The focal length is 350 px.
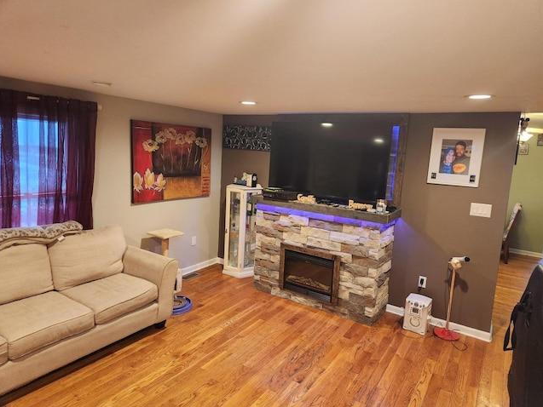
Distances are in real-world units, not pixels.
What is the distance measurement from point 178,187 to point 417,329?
10.2 ft

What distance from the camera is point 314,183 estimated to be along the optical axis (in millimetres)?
4051

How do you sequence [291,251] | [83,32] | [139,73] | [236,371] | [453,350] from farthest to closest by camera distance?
[291,251], [453,350], [236,371], [139,73], [83,32]

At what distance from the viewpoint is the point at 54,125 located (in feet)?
10.2

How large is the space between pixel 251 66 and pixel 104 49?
2.45 feet

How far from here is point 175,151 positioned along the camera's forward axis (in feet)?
13.9

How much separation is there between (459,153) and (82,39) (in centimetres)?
325

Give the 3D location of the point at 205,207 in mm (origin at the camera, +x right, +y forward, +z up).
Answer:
(-911, 4882, -53)

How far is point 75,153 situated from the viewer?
3.27 meters

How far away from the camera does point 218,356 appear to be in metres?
2.93

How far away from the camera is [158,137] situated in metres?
4.02

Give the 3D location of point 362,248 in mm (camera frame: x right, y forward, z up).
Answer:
(924, 3564, -453)

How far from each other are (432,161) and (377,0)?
9.29 ft

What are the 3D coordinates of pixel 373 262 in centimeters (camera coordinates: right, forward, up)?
(102, 352, -59)

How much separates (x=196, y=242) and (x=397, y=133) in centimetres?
291

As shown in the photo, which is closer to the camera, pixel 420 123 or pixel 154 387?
pixel 154 387

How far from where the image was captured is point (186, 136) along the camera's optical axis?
4.35 meters

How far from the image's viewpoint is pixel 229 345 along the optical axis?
10.2 ft

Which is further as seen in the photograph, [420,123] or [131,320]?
[420,123]

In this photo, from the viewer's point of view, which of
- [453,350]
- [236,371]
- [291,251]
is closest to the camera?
[236,371]

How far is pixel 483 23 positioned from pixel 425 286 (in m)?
3.09

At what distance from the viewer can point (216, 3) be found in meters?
1.13

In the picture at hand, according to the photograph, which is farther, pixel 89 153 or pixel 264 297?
pixel 264 297
